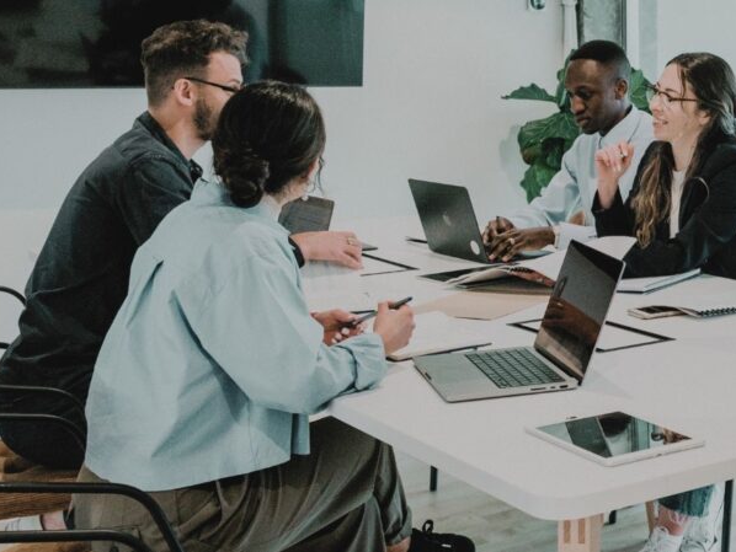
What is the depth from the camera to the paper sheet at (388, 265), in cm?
361.9
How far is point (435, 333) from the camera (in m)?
2.570
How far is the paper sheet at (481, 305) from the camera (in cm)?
297.7
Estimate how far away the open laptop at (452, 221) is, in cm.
370.6
